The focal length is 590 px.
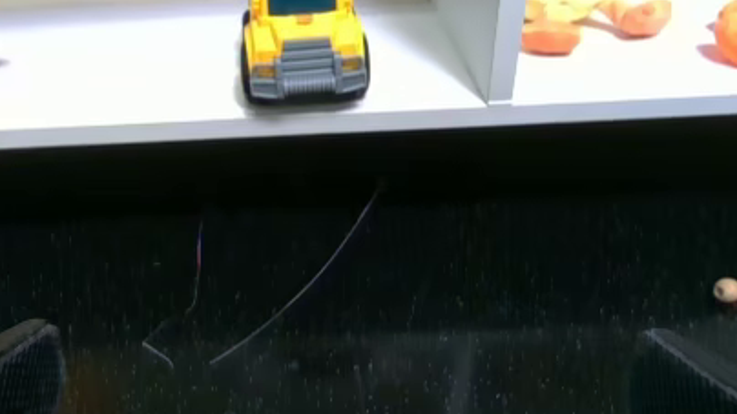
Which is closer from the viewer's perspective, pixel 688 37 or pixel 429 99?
pixel 429 99

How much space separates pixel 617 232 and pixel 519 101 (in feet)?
0.41

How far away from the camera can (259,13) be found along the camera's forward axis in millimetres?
273

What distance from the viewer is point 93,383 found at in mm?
272

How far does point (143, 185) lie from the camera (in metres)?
0.41

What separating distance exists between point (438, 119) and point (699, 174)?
22.9cm

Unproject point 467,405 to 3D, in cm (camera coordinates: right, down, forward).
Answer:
(4.3, 8.8, 27.1)

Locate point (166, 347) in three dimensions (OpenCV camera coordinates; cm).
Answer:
(-10.2, 7.1, 29.2)

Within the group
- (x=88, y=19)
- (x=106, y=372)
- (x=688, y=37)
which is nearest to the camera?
(x=106, y=372)

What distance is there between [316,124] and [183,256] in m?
0.12

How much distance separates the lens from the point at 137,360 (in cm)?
28.5

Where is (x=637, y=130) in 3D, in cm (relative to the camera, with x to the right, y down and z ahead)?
(20.3, -5.9, 46.8)

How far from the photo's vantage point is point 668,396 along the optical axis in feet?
0.30

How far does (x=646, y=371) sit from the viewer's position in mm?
98

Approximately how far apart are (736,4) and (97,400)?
39.6 centimetres

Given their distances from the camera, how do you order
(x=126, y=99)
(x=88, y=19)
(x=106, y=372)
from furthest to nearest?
(x=88, y=19) → (x=126, y=99) → (x=106, y=372)

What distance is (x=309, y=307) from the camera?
12.50 inches

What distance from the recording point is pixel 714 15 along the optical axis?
15.36 inches

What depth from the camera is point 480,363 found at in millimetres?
290

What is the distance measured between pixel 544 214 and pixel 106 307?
10.56 inches

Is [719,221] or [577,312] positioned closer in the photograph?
[577,312]

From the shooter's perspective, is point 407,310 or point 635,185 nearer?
point 407,310

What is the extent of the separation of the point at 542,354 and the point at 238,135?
7.23 inches
